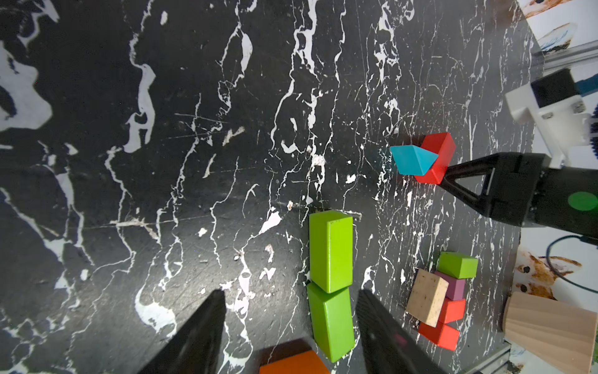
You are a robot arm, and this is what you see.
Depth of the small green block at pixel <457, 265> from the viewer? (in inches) 12.0
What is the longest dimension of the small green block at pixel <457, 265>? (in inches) 2.4
